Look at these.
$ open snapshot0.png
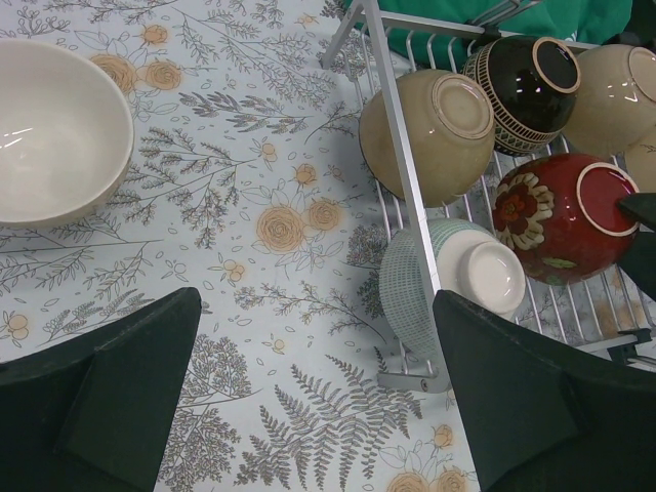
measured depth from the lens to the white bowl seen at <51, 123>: 27.8 cm
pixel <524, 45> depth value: 33.3 cm
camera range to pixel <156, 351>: 11.1 cm
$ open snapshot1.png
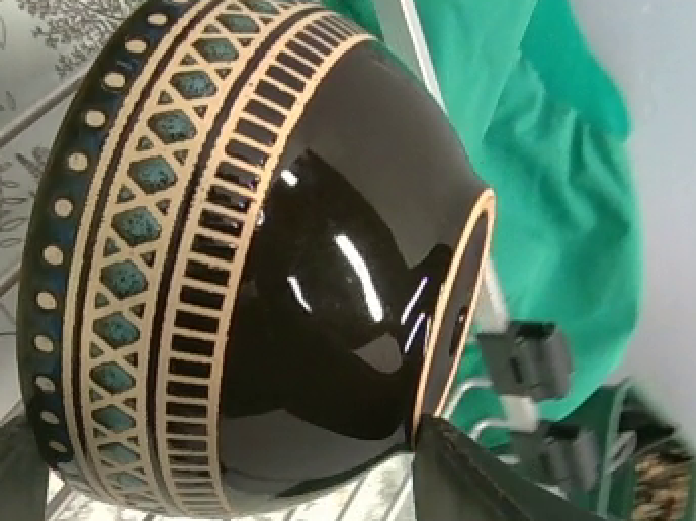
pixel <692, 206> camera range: 46.6 cm
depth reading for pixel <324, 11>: 14.5 cm
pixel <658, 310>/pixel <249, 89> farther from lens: Pixel <658, 310>
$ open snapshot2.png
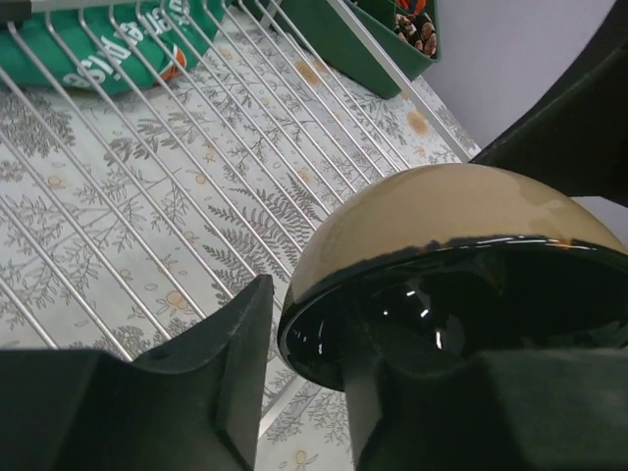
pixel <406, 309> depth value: 17.1 cm
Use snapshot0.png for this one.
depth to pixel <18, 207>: 26.0 cm
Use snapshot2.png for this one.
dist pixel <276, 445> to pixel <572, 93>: 26.4 cm
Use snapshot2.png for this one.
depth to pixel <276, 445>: 26.7 cm
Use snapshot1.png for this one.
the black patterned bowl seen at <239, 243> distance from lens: 11.6 cm
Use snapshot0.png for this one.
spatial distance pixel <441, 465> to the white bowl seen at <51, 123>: 39.5 cm
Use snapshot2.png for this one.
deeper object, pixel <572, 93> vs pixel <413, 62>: Pixel <413, 62>
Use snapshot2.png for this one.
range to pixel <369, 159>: 45.6 cm
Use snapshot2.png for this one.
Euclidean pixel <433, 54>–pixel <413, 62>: 4.3 cm
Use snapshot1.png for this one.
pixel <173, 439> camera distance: 12.3 cm
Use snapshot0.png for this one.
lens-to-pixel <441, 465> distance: 32.8 cm
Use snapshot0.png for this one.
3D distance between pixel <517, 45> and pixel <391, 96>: 14.8 cm
